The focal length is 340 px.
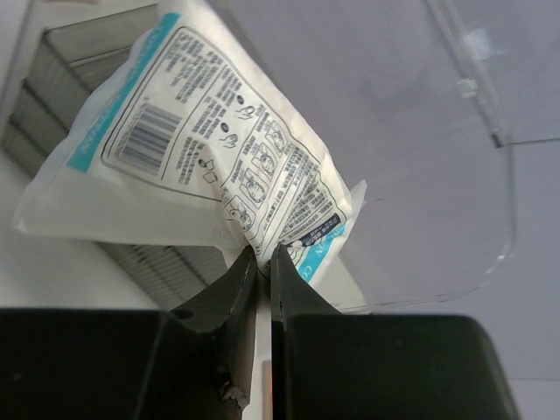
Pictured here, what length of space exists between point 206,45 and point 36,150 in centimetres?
23.3

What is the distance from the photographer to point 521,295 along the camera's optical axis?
0.490 metres

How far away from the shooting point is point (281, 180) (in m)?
0.125

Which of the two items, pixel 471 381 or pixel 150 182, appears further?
pixel 150 182

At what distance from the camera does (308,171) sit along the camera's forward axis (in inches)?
5.23

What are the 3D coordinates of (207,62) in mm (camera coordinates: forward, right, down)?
(109, -23, -49)

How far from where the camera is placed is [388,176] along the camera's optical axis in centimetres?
34.3

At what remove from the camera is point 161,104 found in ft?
0.341

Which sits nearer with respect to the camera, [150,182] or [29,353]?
[29,353]

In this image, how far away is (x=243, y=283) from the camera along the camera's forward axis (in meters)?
0.098

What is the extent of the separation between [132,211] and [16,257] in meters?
0.246

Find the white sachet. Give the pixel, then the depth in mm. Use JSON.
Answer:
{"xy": [201, 149], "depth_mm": 108}

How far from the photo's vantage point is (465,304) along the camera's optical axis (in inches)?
21.31

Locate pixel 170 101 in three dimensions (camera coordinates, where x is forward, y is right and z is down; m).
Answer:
(0.104, -0.034, -0.035)

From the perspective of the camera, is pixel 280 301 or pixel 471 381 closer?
pixel 471 381

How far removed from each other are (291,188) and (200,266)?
0.179 metres

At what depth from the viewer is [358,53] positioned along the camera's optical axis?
0.288 meters
